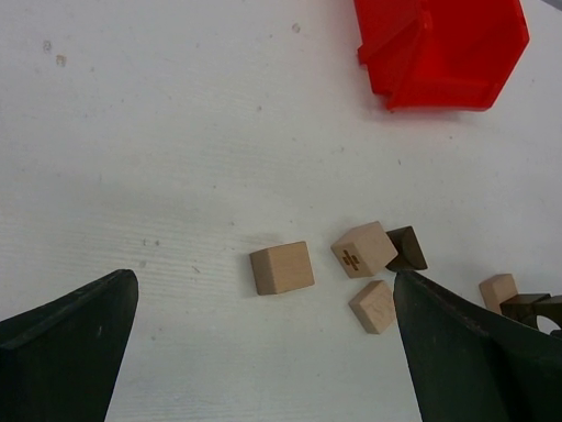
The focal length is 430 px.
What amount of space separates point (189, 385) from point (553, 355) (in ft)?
0.767

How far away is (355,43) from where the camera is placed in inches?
15.07

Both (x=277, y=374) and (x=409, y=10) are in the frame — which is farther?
(x=409, y=10)

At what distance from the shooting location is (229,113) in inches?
12.39

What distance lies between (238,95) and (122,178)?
0.107m

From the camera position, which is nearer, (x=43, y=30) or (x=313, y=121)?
(x=43, y=30)

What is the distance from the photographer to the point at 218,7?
329 mm

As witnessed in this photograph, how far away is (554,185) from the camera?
478mm

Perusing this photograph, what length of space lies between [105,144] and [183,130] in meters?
0.052

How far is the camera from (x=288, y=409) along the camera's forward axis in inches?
11.29

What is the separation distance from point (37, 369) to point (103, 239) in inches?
7.08

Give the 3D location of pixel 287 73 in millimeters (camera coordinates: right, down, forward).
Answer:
(5, -109, 344)

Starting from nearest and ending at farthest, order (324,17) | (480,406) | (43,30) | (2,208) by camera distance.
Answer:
(480,406) < (2,208) < (43,30) < (324,17)

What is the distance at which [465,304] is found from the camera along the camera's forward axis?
0.105 metres

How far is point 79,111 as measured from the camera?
270mm

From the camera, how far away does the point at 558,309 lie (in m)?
0.337

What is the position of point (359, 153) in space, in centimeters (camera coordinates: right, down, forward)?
(6.6, -4.8, 36.0)
